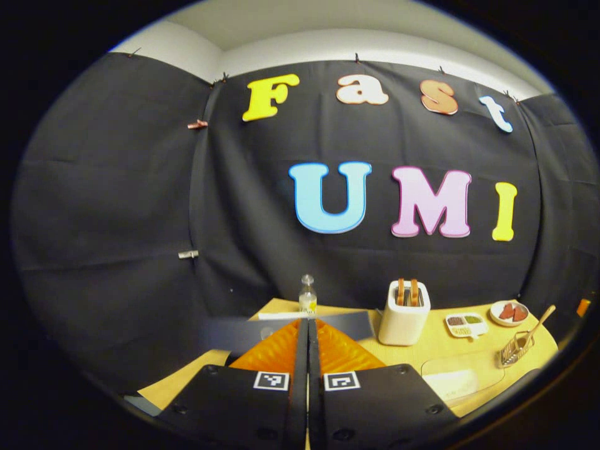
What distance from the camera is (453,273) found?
0.639 m

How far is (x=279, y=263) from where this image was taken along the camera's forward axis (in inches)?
33.14

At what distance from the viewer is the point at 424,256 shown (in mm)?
683

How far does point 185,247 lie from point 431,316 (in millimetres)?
1126

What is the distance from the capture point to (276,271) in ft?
2.775

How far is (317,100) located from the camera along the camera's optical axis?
30.19 inches

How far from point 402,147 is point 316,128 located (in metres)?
0.378

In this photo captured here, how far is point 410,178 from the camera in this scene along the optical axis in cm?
68.8

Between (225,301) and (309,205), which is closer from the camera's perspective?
(309,205)

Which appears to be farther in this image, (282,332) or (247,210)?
(247,210)

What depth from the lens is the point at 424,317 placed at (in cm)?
40.9

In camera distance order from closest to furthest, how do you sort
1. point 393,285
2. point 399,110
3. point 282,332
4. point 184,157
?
point 282,332
point 393,285
point 399,110
point 184,157

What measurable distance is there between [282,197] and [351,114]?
20.64 inches

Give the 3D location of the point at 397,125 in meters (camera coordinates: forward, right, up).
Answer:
(0.675, 0.407, 0.484)

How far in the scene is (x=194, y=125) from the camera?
83.8 centimetres

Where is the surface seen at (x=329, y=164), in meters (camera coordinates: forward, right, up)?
(0.781, 0.120, 0.282)

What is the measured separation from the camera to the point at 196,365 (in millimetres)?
357

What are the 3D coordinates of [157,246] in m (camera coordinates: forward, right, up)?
(0.695, -0.611, -0.099)

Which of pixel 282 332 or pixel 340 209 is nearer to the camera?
pixel 282 332

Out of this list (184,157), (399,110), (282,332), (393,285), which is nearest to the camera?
(282,332)

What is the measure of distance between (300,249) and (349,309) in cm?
34.9

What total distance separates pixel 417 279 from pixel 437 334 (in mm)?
288

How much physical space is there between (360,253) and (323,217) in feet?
0.719
